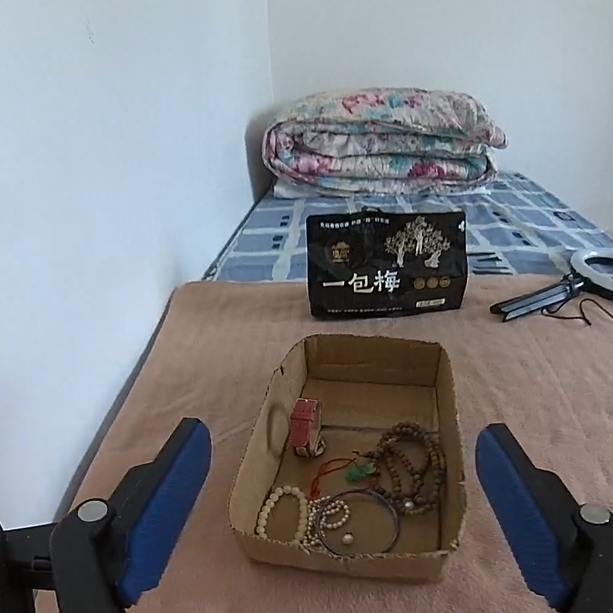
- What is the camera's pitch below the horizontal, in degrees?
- 30 degrees
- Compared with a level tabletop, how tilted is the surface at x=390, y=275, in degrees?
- 72 degrees
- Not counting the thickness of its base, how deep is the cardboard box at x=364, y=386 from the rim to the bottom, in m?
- 0.06 meters
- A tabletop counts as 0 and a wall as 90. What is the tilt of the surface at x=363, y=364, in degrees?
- 79 degrees
